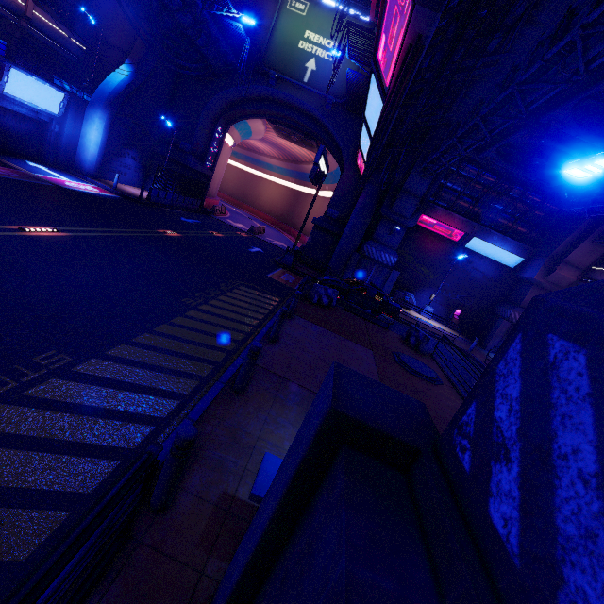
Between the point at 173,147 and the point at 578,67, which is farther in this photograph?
the point at 173,147

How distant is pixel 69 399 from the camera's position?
4.45 metres

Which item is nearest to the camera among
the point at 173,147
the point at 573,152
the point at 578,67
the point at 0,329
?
the point at 0,329

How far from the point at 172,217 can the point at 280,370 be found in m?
18.3

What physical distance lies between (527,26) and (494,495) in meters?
15.9

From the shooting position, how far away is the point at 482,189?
23438 mm

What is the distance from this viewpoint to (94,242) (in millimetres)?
10758

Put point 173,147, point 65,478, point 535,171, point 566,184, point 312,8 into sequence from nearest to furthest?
1. point 65,478
2. point 566,184
3. point 535,171
4. point 312,8
5. point 173,147

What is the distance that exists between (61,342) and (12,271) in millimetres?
3035

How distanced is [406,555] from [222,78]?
31729 mm

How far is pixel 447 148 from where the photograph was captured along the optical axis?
16328 mm

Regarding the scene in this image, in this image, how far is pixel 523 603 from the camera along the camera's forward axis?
91cm

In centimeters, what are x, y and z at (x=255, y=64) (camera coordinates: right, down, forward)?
(-359, -1825, 2322)

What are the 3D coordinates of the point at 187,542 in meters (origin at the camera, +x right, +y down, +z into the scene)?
(-1.22, 2.56, 3.22)

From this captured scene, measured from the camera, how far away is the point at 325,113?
24.7 m

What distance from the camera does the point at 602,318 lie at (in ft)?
3.53

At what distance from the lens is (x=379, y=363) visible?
35.7 feet

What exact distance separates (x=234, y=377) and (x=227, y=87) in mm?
27543

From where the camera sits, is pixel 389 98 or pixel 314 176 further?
pixel 314 176

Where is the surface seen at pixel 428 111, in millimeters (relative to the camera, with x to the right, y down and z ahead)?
(7204, -10793, 17141)

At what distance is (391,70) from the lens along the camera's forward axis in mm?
9258

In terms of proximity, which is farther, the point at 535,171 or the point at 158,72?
the point at 158,72

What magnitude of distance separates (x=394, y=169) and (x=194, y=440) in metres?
26.4
